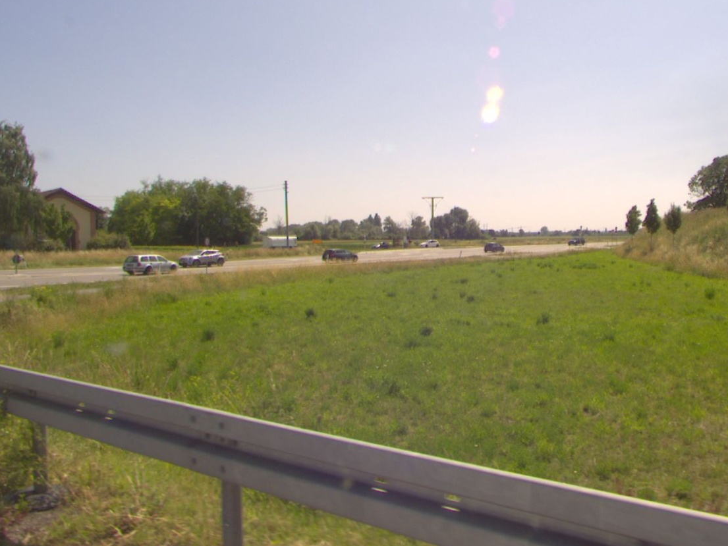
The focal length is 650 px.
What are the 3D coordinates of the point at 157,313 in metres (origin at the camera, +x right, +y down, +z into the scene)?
(-9.03, 1.68, 30.17)

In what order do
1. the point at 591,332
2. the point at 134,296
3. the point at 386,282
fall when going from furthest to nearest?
the point at 386,282 → the point at 134,296 → the point at 591,332

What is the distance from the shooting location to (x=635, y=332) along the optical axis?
2137cm

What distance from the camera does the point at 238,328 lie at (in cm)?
2540

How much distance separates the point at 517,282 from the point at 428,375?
29.2 metres

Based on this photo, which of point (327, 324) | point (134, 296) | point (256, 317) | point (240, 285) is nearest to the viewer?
point (327, 324)

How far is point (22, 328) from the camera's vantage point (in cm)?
2252

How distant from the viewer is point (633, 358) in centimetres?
1750

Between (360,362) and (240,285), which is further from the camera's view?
(240,285)

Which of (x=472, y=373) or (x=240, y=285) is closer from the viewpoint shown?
(x=472, y=373)

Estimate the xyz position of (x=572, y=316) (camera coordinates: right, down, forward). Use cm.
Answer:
(871, 177, 2618)

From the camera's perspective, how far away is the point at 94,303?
31.5 m

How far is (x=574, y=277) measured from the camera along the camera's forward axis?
49.2m

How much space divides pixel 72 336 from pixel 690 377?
20260 mm

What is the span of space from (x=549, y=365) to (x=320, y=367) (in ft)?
20.0

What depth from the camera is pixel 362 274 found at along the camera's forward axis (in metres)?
55.8

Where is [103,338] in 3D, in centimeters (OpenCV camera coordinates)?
(-879, 214, 2344)

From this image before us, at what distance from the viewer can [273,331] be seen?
25.0 meters

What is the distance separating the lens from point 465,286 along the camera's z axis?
42208 mm

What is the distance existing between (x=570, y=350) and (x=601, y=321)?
660cm

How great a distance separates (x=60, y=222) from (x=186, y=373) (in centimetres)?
5446

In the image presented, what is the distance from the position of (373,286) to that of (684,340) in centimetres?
2461

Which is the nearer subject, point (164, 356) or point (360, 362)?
point (360, 362)
